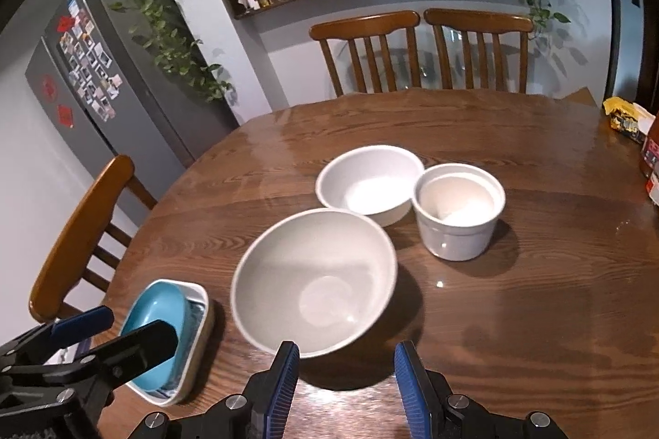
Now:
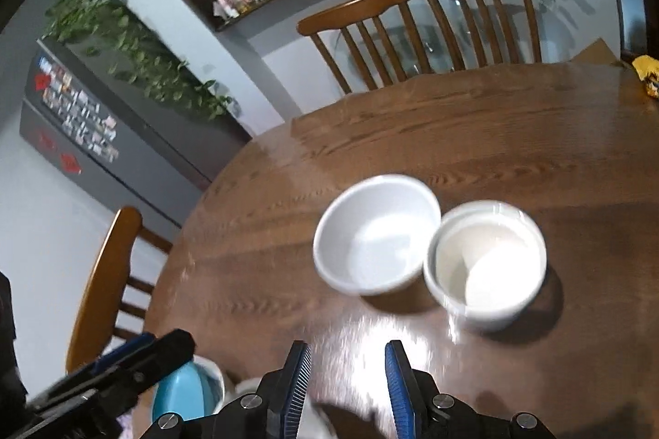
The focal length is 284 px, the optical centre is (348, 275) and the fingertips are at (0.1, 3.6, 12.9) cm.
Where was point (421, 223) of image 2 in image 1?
[407, 181]
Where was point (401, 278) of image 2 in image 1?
[391, 206]
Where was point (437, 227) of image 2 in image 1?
[424, 173]
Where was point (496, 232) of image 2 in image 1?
[469, 185]
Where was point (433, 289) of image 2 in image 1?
[416, 209]
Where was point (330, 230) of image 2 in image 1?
[332, 177]
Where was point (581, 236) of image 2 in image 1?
[537, 210]
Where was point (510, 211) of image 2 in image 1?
[483, 173]
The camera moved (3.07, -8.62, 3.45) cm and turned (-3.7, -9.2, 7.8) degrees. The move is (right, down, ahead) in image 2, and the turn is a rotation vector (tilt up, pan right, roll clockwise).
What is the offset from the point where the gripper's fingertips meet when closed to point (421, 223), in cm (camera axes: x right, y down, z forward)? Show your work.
Same point in image 1: (407, 181)
Lens distortion: too large to triangulate
Depth by eye ~ 24.4 cm
Right of the camera ~ 6.6 cm
Down from the camera ~ -4.6 cm
Offset = (right, down, depth) - fingertips = (6.6, -4.6, 24.4) - (0.1, 3.6, 12.9) = (6.5, -8.2, 11.5) cm
Is that point where the fingertips would close? no
